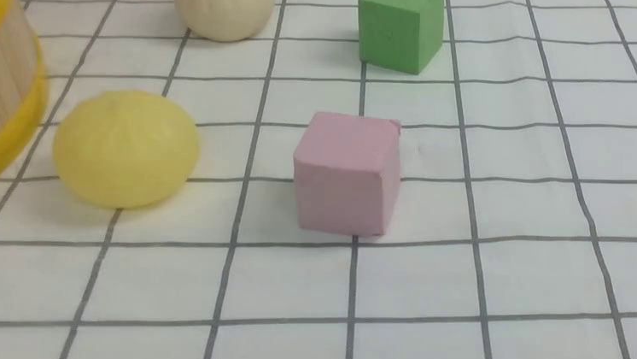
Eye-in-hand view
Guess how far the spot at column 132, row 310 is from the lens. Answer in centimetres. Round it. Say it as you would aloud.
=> Twenty-nine centimetres.
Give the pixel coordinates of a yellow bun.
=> column 124, row 149
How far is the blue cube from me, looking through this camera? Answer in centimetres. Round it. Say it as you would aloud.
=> No blue cube visible.
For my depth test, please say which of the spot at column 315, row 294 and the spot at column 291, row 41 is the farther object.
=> The spot at column 291, row 41.
